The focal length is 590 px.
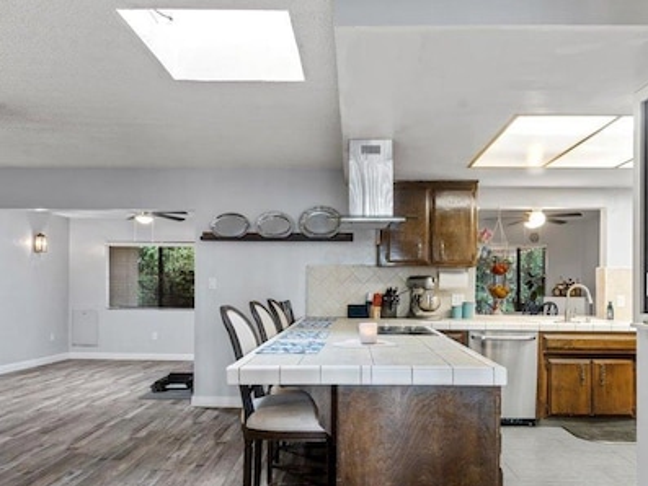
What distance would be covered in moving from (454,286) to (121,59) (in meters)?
3.60

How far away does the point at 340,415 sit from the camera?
2160mm

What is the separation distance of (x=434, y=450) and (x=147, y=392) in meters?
4.74

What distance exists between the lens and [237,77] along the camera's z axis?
3.33 meters

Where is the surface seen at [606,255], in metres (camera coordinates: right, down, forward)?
(2.74, 0.12, 5.67)

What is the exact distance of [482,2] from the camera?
7.17ft

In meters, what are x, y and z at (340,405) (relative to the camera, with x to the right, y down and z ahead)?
(0.06, 0.61, 2.16)

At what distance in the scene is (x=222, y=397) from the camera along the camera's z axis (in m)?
5.45

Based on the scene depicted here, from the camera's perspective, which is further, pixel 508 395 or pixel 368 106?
pixel 508 395

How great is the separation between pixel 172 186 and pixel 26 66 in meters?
2.62

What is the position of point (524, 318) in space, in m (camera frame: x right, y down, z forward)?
(1.91, 0.73, 5.54)

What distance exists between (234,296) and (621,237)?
3785 mm

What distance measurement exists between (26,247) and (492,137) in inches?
266

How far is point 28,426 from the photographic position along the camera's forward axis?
4.73 meters

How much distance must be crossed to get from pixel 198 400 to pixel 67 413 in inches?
44.4

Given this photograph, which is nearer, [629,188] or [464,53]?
[464,53]

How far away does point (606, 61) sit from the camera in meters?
2.47

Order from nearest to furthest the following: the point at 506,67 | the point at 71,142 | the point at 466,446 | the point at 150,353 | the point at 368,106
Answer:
the point at 466,446 < the point at 506,67 < the point at 368,106 < the point at 71,142 < the point at 150,353

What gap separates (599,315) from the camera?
5.67 m

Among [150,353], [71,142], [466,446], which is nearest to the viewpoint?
[466,446]

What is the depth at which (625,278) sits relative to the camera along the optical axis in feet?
18.3

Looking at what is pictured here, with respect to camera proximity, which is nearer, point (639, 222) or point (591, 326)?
point (639, 222)

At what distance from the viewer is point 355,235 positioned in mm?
5503
